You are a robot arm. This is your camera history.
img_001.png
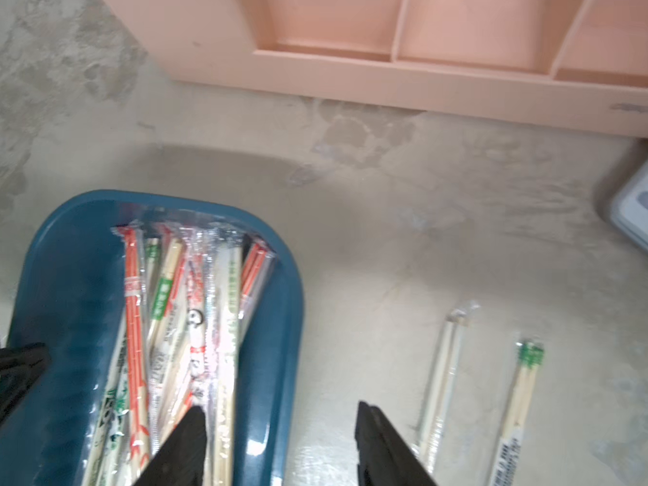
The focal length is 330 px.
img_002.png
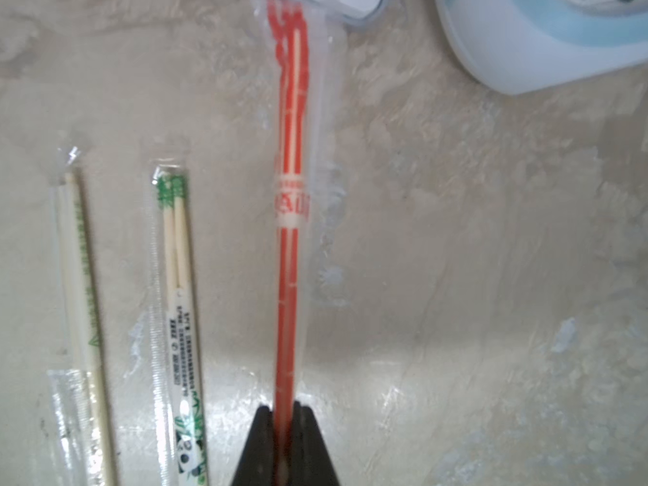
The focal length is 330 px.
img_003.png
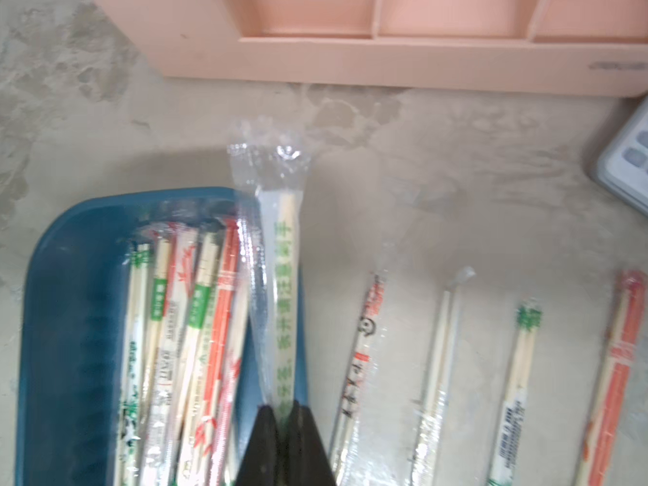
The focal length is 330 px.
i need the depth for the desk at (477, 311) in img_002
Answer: 154 millimetres or so.
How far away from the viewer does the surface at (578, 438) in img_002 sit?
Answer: 161 millimetres.
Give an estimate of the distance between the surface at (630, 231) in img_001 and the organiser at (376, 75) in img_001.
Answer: ~171 millimetres
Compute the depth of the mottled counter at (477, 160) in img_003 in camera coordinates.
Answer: I'd estimate 234 millimetres.
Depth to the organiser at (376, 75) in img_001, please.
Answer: 201 millimetres.
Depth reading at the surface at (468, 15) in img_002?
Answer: The depth is 125 millimetres.
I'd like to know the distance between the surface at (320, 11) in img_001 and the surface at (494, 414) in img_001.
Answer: Estimated: 255 millimetres.
